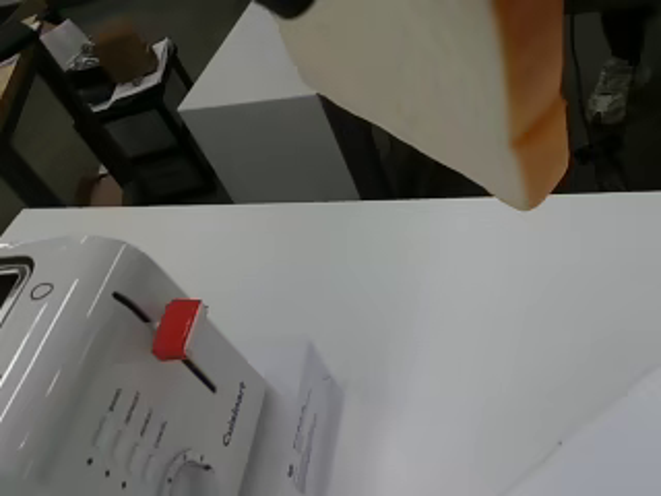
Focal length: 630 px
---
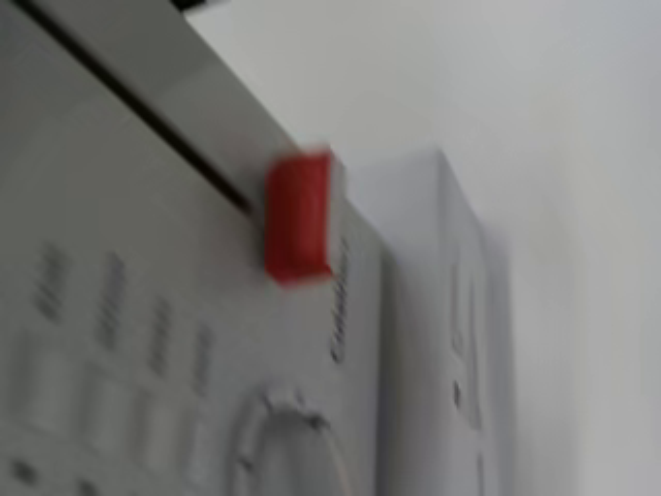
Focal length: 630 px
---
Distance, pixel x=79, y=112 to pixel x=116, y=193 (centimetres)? That's roughly 1.7 centimeters.
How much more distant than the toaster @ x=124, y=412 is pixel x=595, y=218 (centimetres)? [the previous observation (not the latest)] Roughly 22.1 centimeters farther from the camera.
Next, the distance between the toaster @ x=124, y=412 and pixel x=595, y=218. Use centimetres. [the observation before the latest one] Straight line: 41.2 centimeters.
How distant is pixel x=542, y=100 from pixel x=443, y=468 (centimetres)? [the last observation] Best guess: 20.5 centimeters.
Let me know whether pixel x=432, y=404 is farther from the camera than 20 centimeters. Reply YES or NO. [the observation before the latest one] YES.
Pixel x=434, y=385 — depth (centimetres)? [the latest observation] 22.2 centimeters.
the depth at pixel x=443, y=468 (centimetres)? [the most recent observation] That's 21.0 centimeters.
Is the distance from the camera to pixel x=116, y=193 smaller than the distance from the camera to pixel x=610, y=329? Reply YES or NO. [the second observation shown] YES.
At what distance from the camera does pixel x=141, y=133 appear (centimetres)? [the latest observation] I'd estimate 13.4 centimeters.
